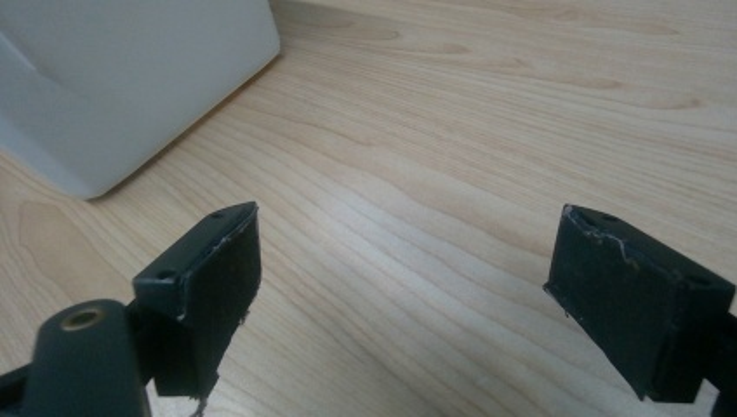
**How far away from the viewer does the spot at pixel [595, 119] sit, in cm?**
Its depth is about 17.7 centimetres.

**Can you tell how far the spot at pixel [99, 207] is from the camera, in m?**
Roughly 0.195 metres.

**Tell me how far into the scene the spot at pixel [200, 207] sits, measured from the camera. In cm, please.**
Approximately 18.3 centimetres.

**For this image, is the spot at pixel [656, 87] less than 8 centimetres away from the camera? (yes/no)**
no

